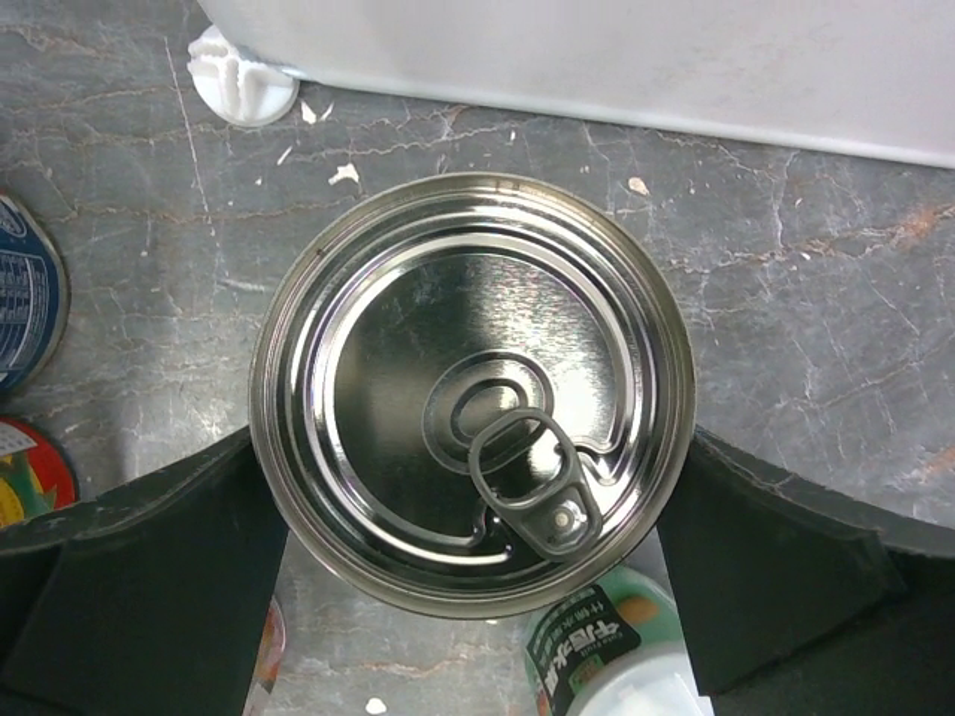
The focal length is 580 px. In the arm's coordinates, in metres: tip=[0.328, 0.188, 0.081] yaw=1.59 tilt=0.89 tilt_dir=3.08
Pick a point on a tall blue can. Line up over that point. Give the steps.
Tall blue can: pixel (35, 291)
Going straight down, the gripper lands at: (470, 425)
Gap right in the image ≈ -0.136 m
Gap up in the image ≈ 0.040 m
Image right, in the arm's axes = (cos(yaw), sin(yaw)) = (cos(1.59), sin(1.59)) = (-0.019, 1.000)
Image up, in the arm's axes = (-sin(yaw), cos(yaw)) = (-1.000, -0.019)
Move = gap right · image right + gap up · image up = -0.136 · (-0.019, 1.000) + 0.040 · (-1.000, -0.019) = (-0.037, -0.137) m
Goal = tip + move = (0.328, 0.188) + (-0.037, -0.137) = (0.291, 0.051) m
Length of the move = √((-0.037)² + (-0.137)²) = 0.142 m
Lined up before moving (within 0.02 m)? 0.142 ≥ 0.02, so no
